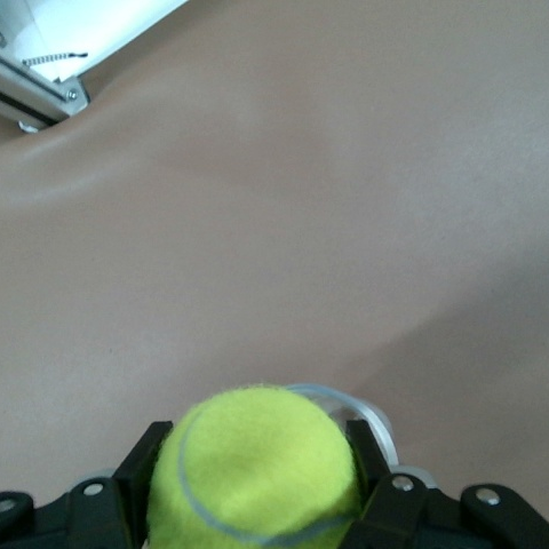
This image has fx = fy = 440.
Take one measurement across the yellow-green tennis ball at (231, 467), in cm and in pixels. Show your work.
Physical span ≈ 5.6 cm
Endpoints: (156, 467), (353, 467)
Span in the image = 353 - 156 = 197 px
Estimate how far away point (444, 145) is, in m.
0.40
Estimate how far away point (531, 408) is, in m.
0.39
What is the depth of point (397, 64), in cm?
41.2
